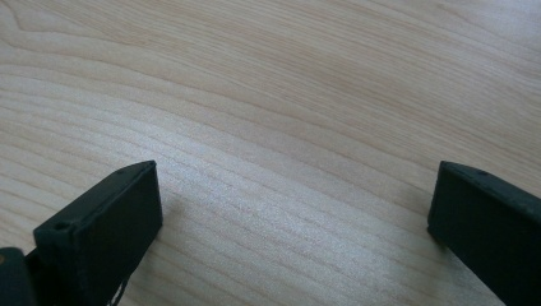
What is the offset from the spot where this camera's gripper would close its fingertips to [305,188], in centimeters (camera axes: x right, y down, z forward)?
(0.4, 0.7, -1.0)

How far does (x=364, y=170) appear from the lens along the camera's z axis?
0.105 metres

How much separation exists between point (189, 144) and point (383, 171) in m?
0.076

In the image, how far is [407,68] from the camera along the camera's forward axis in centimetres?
12.8

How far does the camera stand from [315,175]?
0.104m

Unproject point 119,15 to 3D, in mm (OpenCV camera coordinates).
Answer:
(-79, -72, 144)

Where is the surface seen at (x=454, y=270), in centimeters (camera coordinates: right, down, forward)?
(6.1, 3.9, 9.0)

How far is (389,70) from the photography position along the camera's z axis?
0.127 meters

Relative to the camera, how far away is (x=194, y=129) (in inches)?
4.47

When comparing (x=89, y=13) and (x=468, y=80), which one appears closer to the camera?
(x=468, y=80)

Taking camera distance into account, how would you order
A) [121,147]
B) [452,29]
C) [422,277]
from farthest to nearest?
1. [452,29]
2. [121,147]
3. [422,277]

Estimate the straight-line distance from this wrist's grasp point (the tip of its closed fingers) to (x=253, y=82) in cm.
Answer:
4.3

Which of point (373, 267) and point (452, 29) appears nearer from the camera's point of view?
point (373, 267)

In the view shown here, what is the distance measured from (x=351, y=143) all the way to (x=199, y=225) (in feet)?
0.214

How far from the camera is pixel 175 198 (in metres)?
0.101

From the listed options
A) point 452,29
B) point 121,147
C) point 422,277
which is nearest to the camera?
point 422,277

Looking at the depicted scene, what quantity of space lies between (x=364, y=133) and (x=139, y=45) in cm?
11.3

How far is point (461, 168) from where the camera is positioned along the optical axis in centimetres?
7.5

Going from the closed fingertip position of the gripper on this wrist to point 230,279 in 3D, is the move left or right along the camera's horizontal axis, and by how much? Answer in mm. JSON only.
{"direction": "left", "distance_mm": 22}

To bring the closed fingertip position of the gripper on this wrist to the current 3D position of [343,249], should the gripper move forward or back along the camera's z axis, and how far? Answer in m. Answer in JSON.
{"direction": "back", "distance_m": 0.019}

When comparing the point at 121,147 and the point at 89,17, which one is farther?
the point at 89,17

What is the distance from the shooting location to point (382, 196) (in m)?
0.101

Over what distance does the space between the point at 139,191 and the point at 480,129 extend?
0.129 m

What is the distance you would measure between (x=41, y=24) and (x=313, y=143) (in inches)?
5.93

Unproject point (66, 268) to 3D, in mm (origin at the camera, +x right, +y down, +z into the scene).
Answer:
(-39, 22, 53)

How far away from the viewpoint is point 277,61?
0.425ft

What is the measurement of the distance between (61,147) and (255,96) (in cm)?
8.1
